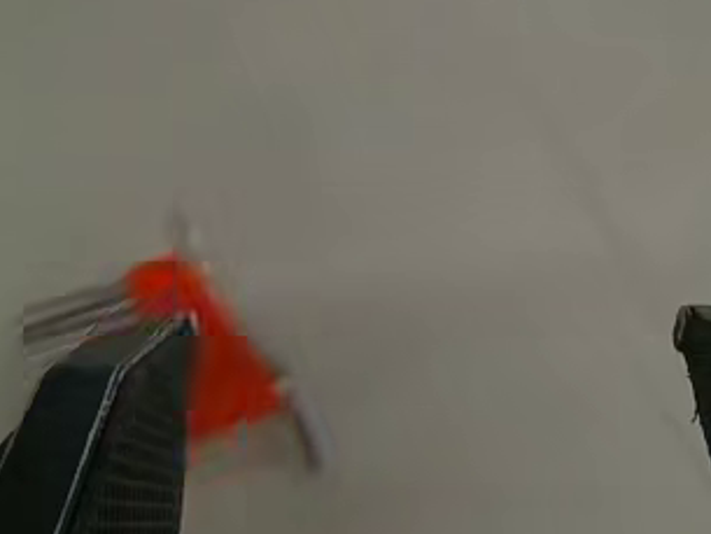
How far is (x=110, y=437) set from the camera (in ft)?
0.226

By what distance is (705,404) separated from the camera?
97 mm

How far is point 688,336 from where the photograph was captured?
99 mm

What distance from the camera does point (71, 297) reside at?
0.222 meters

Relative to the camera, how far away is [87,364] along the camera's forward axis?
76 mm
